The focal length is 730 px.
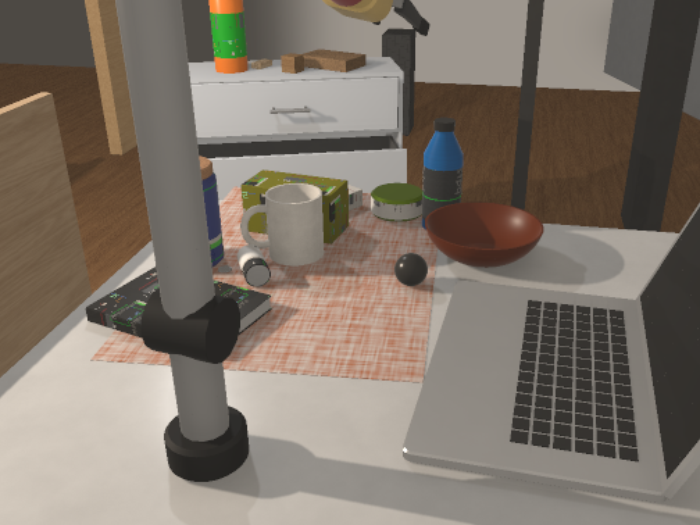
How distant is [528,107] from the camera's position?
9.050 feet

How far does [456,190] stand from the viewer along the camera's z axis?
41.77 inches

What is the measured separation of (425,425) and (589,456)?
0.15 meters

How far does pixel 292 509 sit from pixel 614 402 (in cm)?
32.5

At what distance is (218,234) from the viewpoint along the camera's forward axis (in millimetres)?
986

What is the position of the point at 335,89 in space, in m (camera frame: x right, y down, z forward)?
(-0.039, -0.469, 1.986)

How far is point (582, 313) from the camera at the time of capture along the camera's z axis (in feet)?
2.78

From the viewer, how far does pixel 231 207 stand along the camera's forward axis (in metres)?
1.19

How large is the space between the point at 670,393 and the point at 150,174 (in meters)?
0.49

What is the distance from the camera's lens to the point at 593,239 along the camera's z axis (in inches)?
41.65

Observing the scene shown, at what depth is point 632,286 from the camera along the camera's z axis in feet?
3.05

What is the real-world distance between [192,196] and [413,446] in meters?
0.29

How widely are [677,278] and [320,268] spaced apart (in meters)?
0.45

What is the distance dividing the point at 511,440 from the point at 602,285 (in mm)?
359

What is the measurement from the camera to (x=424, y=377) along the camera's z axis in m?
0.77

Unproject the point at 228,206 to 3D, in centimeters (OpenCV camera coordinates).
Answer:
(-19.5, -9.1, 119.3)

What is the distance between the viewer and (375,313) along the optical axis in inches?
34.74

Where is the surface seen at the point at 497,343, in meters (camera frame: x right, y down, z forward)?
(0.162, 0.089, 0.796)
